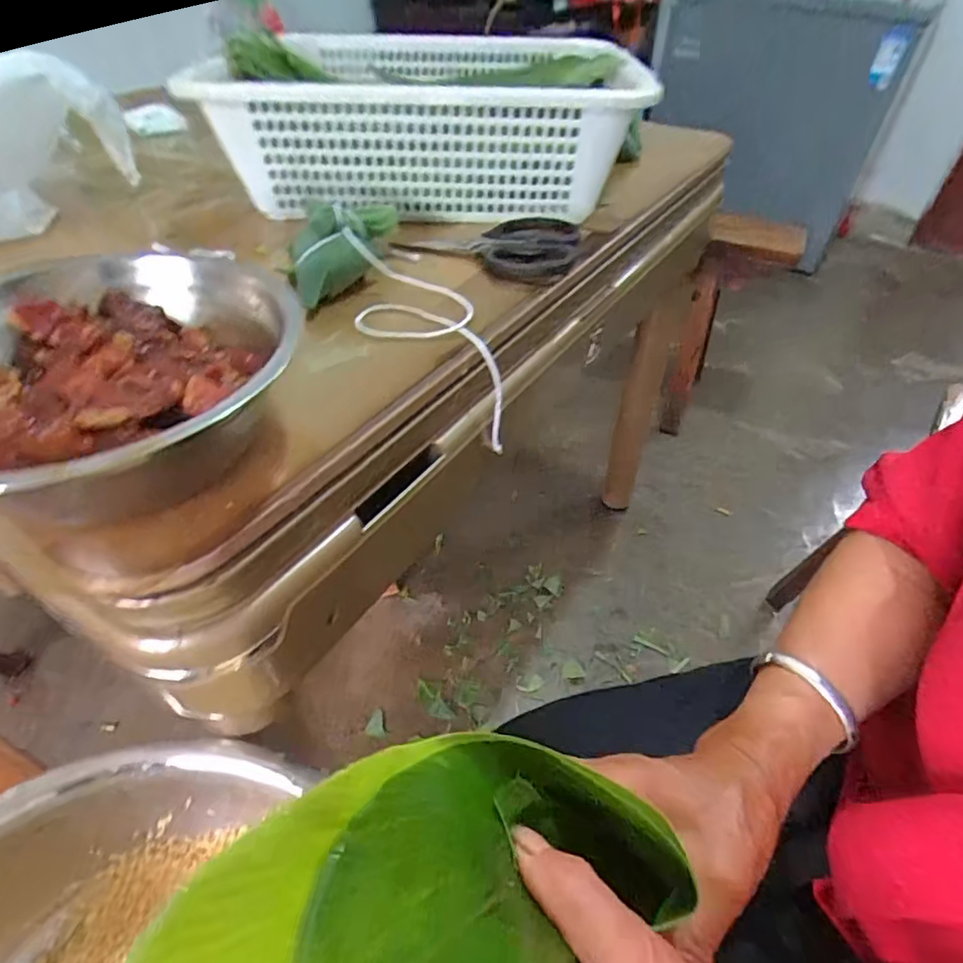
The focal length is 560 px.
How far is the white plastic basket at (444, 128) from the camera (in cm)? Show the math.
Edge pixels: (167, 88), (663, 94)
Real size ≈ 55.7 cm
Size in the image = √((663 − 167)² + (94 − 88)²) = 496 px
Depth = focal length × real size / size in the image = 560 × 55.7 / 496 = 62.9 cm
